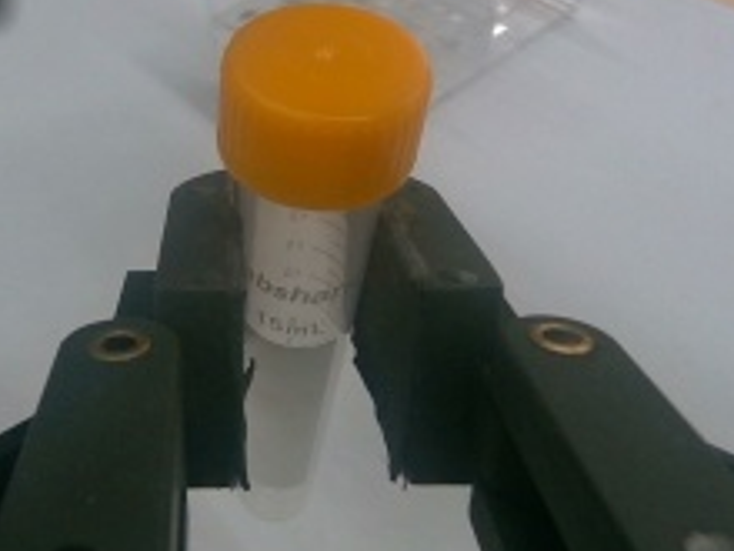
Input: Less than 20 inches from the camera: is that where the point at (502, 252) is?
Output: Yes
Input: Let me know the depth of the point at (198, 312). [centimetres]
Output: The point at (198, 312) sits about 7 centimetres away.
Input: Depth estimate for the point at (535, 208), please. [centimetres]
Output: The depth is 27 centimetres.
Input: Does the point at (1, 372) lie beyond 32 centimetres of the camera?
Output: No
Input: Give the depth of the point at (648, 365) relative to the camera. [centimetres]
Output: 24 centimetres.
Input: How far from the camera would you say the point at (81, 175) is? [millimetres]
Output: I'd say 267 millimetres.
